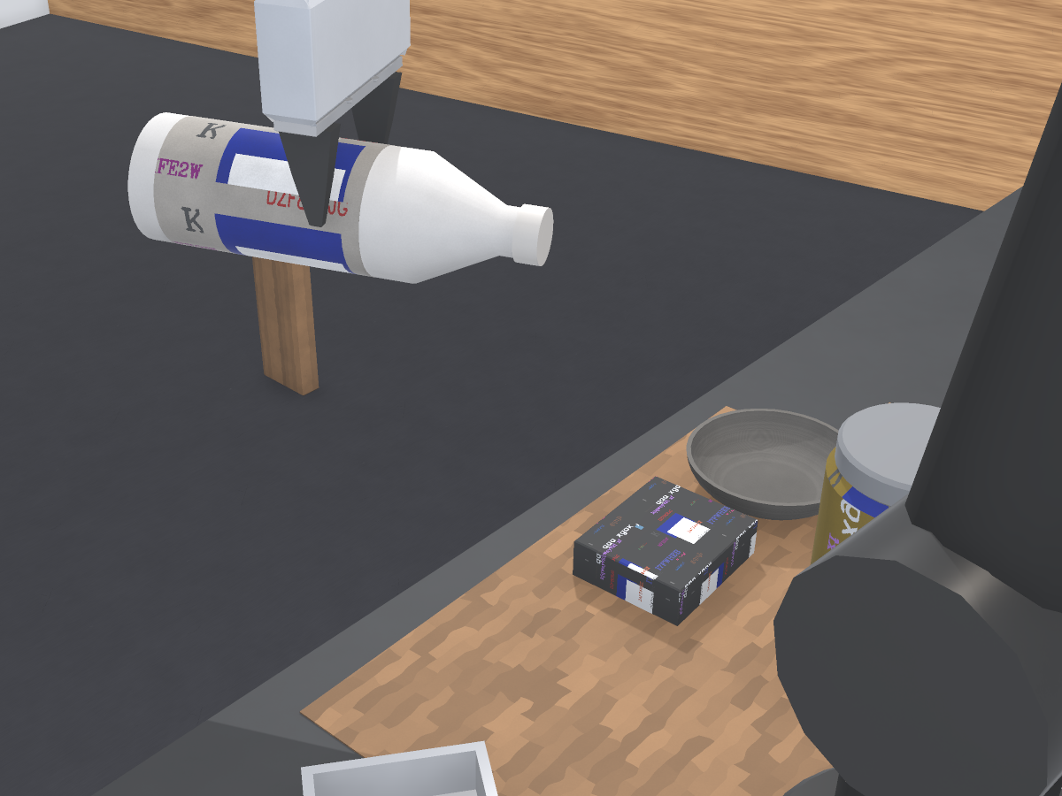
The estimated depth of the bottle at pixel 367,210 from the camera is 67.2 cm.
The range from the camera to the box at pixel 665,549 is 78.7 cm.
The bowl at pixel 763,461 sits 90.8 cm from the camera.
The point at 117,344 sits 262.2 cm from the camera.
The camera sees the point at 746,259 at a depth of 299.5 cm.
The vector from the box at pixel 665,549 to the bowl at pixel 763,461 has a length of 15.1 cm.
